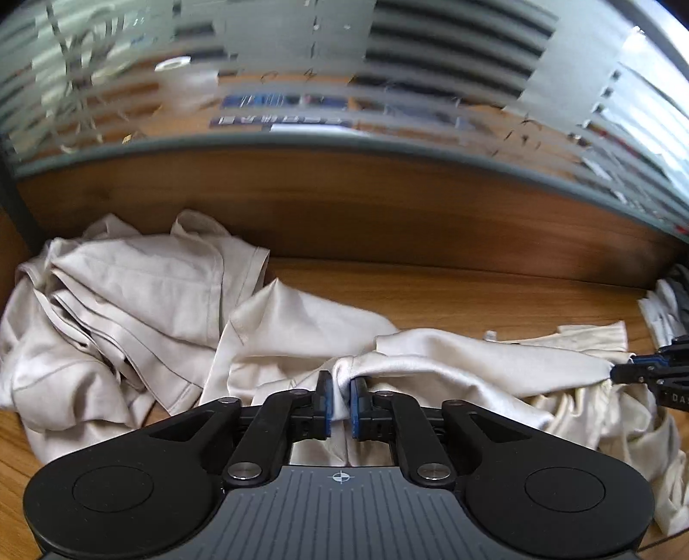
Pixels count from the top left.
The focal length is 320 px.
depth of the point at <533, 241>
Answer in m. 0.333 m.
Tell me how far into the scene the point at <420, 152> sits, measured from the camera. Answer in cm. 24.1 cm.
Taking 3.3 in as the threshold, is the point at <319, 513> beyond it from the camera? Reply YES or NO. NO.
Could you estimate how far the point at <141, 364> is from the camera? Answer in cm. 21.4 cm.
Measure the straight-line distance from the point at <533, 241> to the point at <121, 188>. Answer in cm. 44.8 cm.
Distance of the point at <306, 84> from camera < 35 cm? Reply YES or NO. YES.
